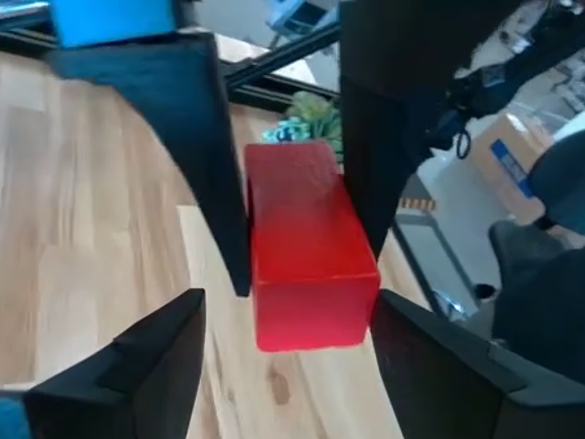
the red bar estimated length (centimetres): 6.2
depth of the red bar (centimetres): 10.0
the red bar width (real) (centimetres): 2.8
